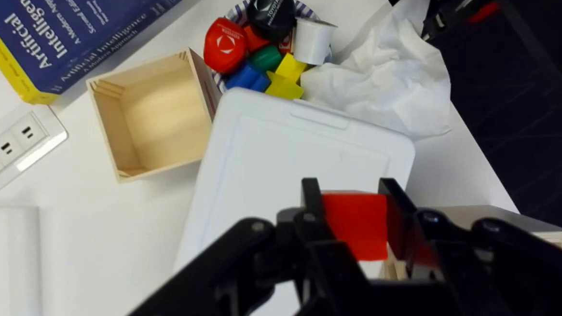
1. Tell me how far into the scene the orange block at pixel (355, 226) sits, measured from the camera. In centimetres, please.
It's 15.4 cm away.
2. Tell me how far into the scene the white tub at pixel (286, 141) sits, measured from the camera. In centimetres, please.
It's 35.7 cm away.
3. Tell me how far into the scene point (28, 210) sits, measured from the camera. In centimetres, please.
It's 49.0 cm away.
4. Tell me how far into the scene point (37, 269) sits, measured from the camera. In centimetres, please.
It's 49.0 cm away.
